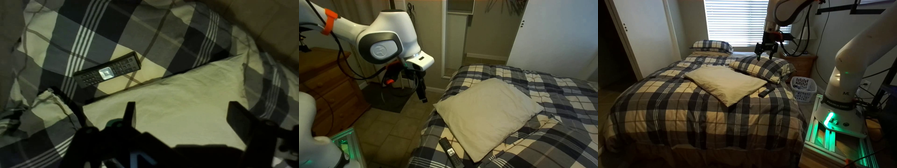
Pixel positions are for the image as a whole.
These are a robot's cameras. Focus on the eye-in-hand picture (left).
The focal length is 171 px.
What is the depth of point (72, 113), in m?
0.504
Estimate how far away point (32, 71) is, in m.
0.495
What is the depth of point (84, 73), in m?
0.472
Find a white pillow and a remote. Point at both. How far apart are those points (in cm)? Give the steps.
White pillow: pixel (198, 88), depth ≈ 46.9 cm
Remote: pixel (107, 70), depth ≈ 47.0 cm
Gap across the image ≈ 25.5 cm
Depth gap = 47.0 - 46.9 = 0.1 cm
Straight-line distance = √(gap across the image² + depth gap²) = √(25.5² + 0.1²) = 25.5 cm
